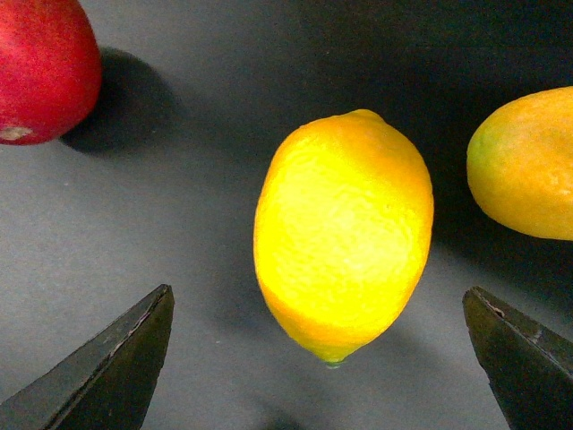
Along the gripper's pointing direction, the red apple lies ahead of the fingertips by 72 millimetres.
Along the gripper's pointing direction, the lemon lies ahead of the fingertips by 11 millimetres.
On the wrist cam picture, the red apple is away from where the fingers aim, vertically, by 50 millimetres up.
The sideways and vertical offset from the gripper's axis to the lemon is 9 millimetres right and 15 millimetres up.
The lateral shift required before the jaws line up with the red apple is 104 millimetres left.
